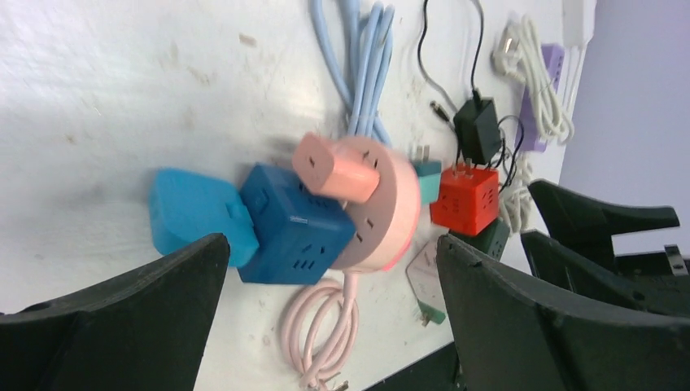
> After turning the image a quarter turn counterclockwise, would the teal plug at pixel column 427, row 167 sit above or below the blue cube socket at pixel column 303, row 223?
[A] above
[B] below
A
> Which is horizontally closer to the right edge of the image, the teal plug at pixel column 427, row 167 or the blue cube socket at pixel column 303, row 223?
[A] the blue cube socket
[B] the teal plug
B
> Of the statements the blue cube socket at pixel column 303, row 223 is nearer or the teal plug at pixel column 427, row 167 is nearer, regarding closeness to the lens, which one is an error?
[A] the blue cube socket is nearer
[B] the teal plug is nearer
B
